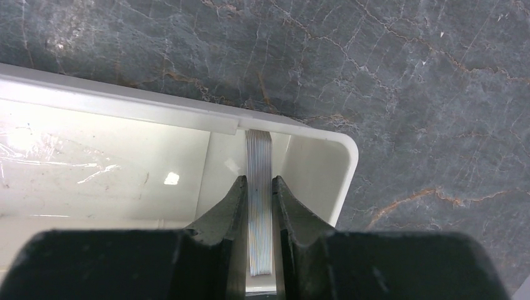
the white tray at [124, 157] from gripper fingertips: 8.4 cm.
